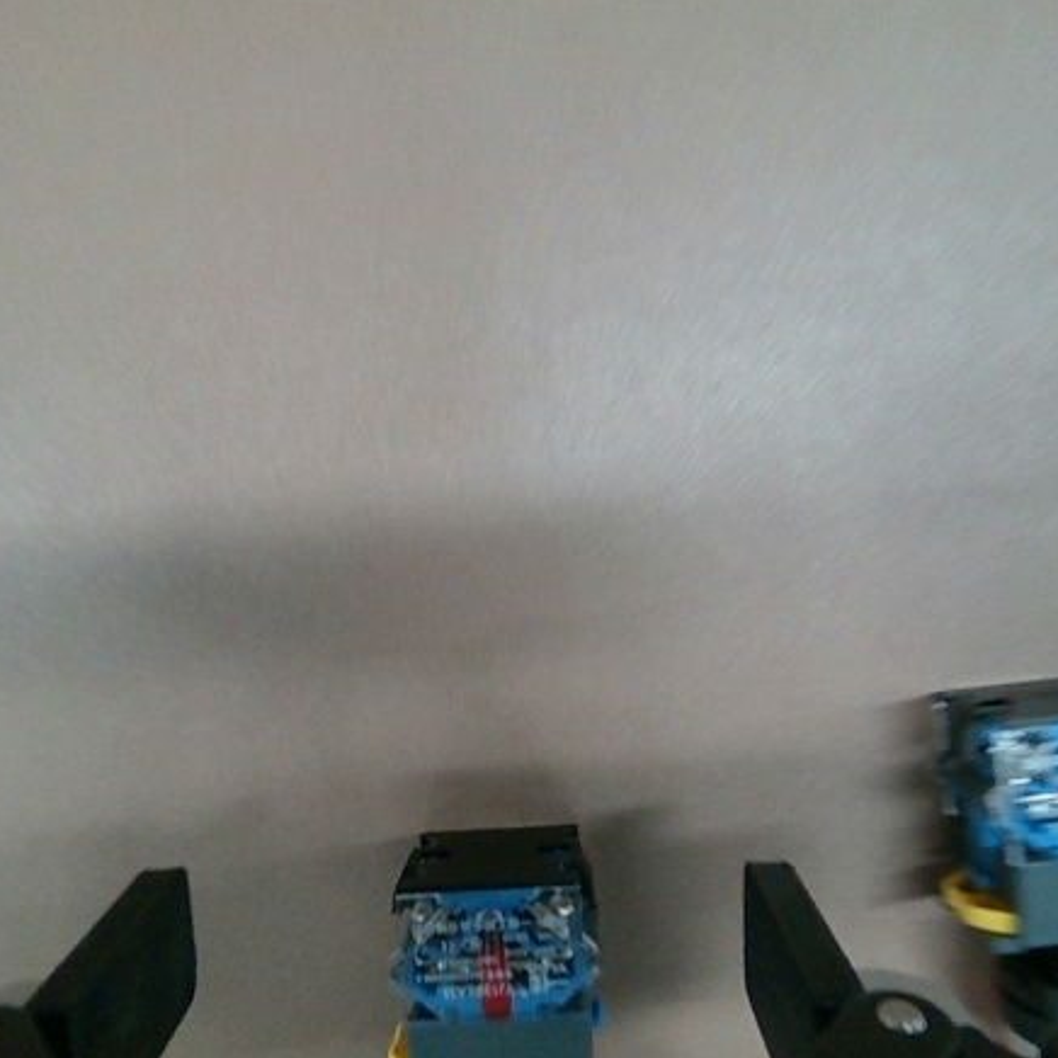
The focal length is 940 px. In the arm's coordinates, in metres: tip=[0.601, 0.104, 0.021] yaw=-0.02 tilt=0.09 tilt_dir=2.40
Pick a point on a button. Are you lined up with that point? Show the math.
Button: at (496, 974)
Where the gripper would land: (468, 881)
Error right in the picture ≈ 0.005 m
Error up in the picture ≈ -0.013 m
Picture right, in the arm's axes = (cos(yaw), sin(yaw)) = (cos(-0.02), sin(-0.02)) = (1.000, -0.020)
Picture up, in the arm's axes = (-sin(yaw), cos(yaw)) = (0.020, 1.000)
Move = error right × picture right + error up × picture up = 0.005 × (1.000, -0.020) + (-0.013) × (0.020, 1.000) = (0.005, -0.013) m
Goal = tip + move = (0.601, 0.104) + (0.005, -0.013) = (0.606, 0.091) m
Distance to move = √(0.005² + (-0.013)²) = 0.014 m
Lined up (within 0.02 m)? 0.014 < 0.02, so yes
